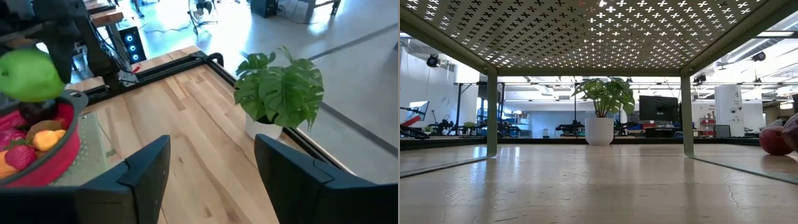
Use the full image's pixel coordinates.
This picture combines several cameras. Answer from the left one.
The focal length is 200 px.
The separation between the fingertips and the apple located at (28, 74) measures 11.0 inches.
